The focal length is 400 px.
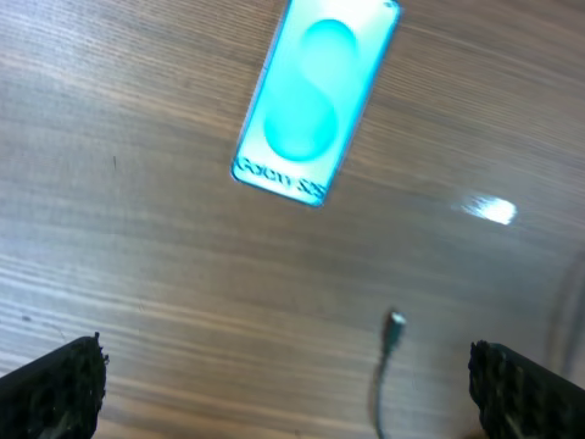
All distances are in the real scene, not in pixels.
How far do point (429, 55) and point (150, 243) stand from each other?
23.8cm

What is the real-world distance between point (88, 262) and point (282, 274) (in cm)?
14.2

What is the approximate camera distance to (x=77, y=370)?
85 mm

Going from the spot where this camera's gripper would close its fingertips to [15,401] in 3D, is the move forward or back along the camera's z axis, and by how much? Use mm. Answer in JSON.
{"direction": "back", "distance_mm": 28}

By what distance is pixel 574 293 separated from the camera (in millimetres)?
348

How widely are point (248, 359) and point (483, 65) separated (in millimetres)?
289

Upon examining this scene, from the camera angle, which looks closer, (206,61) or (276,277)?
(206,61)

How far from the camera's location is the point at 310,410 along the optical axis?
35.1 cm

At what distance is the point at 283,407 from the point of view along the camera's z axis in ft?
1.136

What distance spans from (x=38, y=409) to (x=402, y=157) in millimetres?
267

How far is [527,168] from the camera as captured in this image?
307mm

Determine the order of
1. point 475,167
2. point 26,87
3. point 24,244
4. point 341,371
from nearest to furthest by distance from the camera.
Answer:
point 26,87, point 24,244, point 475,167, point 341,371

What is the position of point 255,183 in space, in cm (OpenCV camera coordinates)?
(-2.6, -2.5, 28.0)

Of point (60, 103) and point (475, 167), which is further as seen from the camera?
point (475, 167)

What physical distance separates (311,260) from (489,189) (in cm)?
15.1

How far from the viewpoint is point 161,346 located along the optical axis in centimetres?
31.4

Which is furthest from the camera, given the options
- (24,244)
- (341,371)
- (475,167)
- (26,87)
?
(341,371)

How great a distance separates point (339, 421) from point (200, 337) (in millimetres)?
154

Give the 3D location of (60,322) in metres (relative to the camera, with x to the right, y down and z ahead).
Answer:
(-0.175, 0.078, 0.297)

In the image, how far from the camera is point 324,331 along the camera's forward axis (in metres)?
0.327

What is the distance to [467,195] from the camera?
0.308 metres

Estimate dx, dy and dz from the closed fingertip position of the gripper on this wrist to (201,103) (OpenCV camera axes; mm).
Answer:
(-60, -112, 169)

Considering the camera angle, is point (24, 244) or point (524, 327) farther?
point (524, 327)

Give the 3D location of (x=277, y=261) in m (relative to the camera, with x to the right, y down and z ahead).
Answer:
(-0.012, 0.032, 0.304)

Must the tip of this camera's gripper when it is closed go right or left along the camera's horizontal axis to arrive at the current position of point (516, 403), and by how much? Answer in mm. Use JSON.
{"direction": "right", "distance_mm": 47}

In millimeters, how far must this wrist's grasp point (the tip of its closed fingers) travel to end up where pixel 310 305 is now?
227

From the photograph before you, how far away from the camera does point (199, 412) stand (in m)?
0.337
